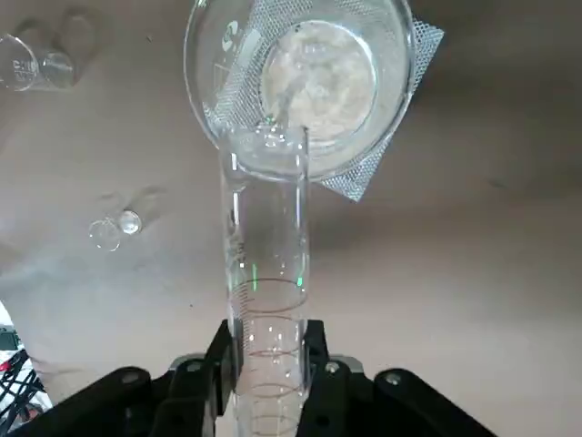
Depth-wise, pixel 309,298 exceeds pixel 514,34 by 115 mm.
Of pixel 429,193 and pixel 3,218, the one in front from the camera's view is pixel 429,193.
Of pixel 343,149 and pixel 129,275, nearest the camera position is pixel 343,149.
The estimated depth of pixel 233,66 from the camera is 190 mm.
